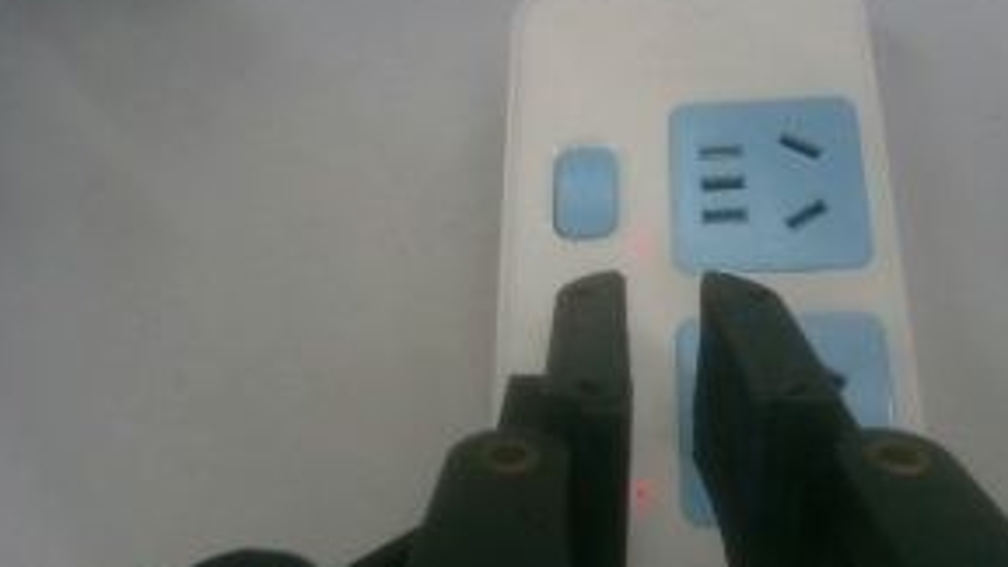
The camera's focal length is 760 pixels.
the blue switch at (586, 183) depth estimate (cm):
14
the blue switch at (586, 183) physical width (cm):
1
